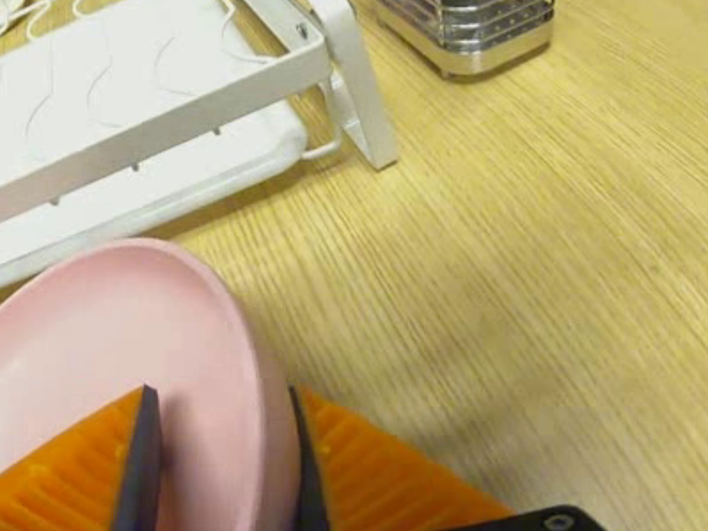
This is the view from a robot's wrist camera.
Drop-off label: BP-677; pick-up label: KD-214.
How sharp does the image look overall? Slightly soft and blurry
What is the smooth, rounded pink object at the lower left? It looks like a pink plate or shallow dish.
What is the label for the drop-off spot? The drop-off label is BP-677.
Next: pixel (446, 233) or pixel (652, 297), which is closer to the camera? pixel (652, 297)
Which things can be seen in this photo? A pink dish, a white rack with a tray, a shiny metal object, orange and black gripper fingers, and a wood-grain table.
